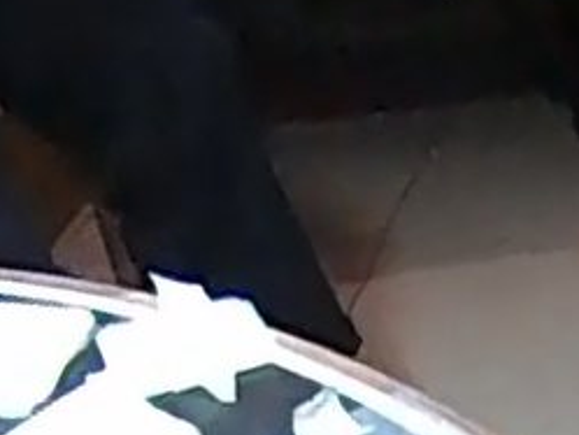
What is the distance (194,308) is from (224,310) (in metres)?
0.015

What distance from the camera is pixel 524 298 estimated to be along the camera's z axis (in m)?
1.906

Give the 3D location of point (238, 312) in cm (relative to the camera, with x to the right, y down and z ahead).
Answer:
(-2.4, 4.5, 74.2)

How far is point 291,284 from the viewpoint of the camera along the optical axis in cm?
180.7

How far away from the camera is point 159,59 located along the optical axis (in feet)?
4.934

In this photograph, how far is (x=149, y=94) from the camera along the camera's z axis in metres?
1.542

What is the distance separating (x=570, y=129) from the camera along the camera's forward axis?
214.5 centimetres

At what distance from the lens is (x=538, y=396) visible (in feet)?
5.795

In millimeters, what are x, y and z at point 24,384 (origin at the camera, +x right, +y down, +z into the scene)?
(-119, 75, 708)

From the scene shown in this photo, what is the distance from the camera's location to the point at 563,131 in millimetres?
2139

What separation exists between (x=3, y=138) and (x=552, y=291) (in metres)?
0.740

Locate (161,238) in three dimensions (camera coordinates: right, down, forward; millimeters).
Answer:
(-137, 23, 1703)

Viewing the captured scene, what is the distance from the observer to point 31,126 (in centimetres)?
149.6

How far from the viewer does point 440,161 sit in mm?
2084
